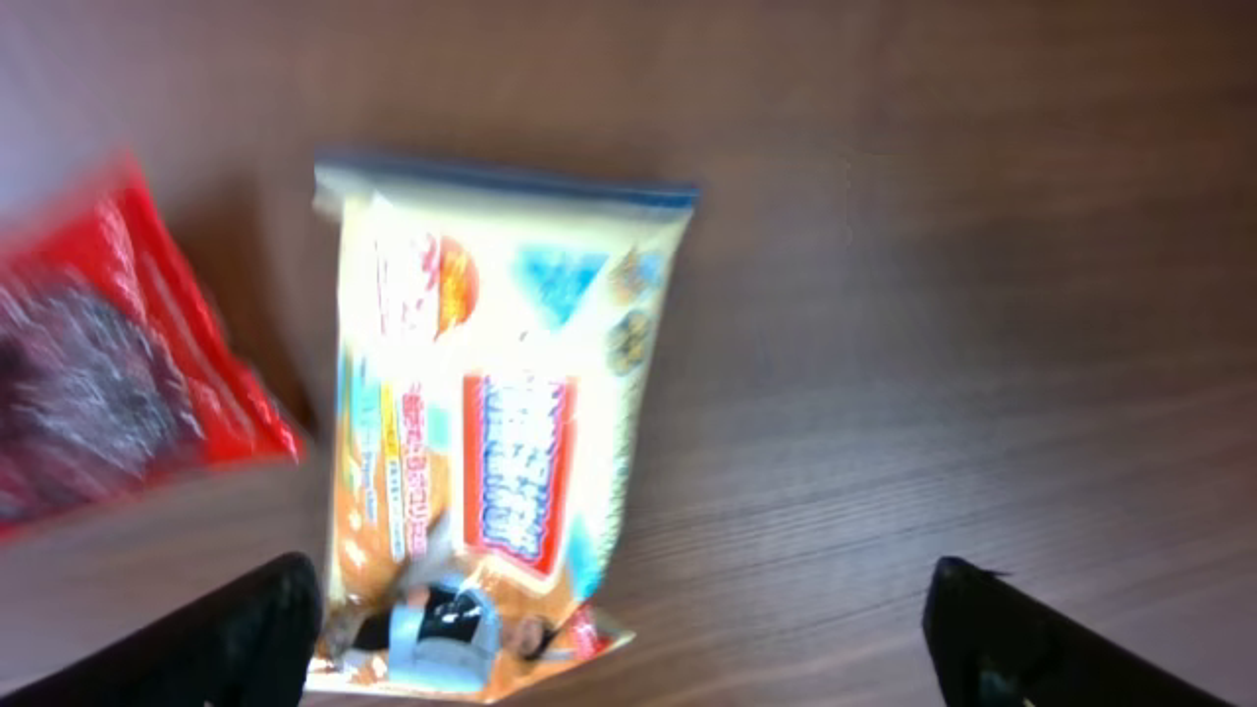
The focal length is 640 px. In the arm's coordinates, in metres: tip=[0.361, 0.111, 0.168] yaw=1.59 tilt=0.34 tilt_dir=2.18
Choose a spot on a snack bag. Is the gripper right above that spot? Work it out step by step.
Snack bag: pixel (499, 433)
Spot straight below the gripper: (514, 361)
Offset right in the image ≈ -0.005 m
Offset up in the image ≈ -0.026 m
Image right, in the arm's axes = (cos(yaw), sin(yaw)) = (cos(1.59), sin(1.59)) = (-0.019, 1.000)
Image up, in the arm's axes = (-sin(yaw), cos(yaw)) = (-1.000, -0.019)
Move = offset right × image right + offset up × image up = -0.005 × (-0.019, 1.000) + (-0.026) × (-1.000, -0.019) = (0.026, -0.005) m
New position = tip + move = (0.361, 0.111) + (0.026, -0.005) = (0.387, 0.106) m
Length of the move = √(0.026² + (-0.005)²) = 0.026 m
Lined up (within 0.02 m)? 0.026 ≥ 0.02, so no
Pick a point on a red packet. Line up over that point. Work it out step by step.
Red packet: pixel (99, 374)
Spot straight below the gripper: (514, 361)
Offset right in the image ≈ -0.129 m
Offset up in the image ≈ 0.001 m
Image right, in the arm's axes = (cos(yaw), sin(yaw)) = (cos(1.59), sin(1.59)) = (-0.019, 1.000)
Image up, in the arm's axes = (-sin(yaw), cos(yaw)) = (-1.000, -0.019)
Move = offset right × image right + offset up × image up = -0.129 × (-0.019, 1.000) + 0.001 × (-1.000, -0.019) = (0.001, -0.129) m
New position = tip + move = (0.361, 0.111) + (0.001, -0.129) = (0.362, -0.018) m
Length of the move = √(0.001² + (-0.129)²) = 0.129 m
Lined up to begin with (within 0.02 m)? 0.129 ≥ 0.02, so no
